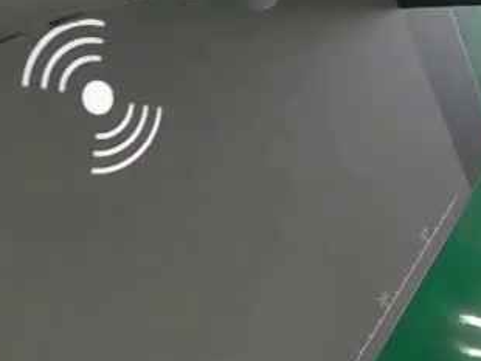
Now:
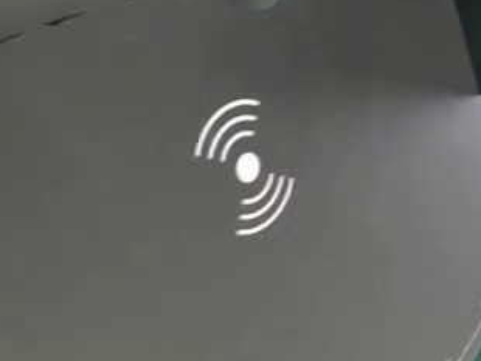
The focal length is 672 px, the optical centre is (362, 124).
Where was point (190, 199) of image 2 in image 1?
[21, 134]
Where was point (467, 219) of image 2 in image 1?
[397, 144]
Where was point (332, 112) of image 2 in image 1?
[211, 31]
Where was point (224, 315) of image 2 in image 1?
[85, 262]
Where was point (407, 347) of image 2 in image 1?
[333, 283]
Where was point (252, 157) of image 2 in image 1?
[104, 84]
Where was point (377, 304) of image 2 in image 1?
[291, 240]
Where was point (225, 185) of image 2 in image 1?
[71, 117]
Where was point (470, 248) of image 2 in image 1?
[403, 175]
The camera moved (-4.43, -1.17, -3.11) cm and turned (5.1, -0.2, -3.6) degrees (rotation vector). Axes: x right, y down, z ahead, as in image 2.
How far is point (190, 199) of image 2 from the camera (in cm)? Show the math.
Match in image 1: (21, 134)
Lens distortion: small
Corrected for the turn = (21, 134) rotated by (-5.1, 0.2, 3.6) degrees = (21, 172)
Disparity in x = 21 - 190 = -169 px
Pixels from centre = 21 - 362 = -341 px
Depth = (focal length · move right - pixels from centre · move ahead) / disparity = (672 · (-4.43) - (-341) · (-3.11)) / (-169) = (-2976.96 - 1060.51) / (-169) = -4037.47 / (-169) = 23.9 cm
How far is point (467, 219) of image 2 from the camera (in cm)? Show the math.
Match in image 1: (397, 144)
Lens distortion: small
Corrected for the turn = (397, 144) rotated by (-5.1, 0.2, 3.6) degrees = (396, 206)
Disparity in x = 396 - 467 = -71 px
Pixels from centre = 396 - 362 = 34 px
Depth = (focal length · move right - pixels from centre · move ahead) / disparity = (672 · (-4.43) - 34 · (-3.11)) / (-71) = (-2976.96 - (-105.74)) / (-71) = -2871.22 / (-71) = 40.4 cm
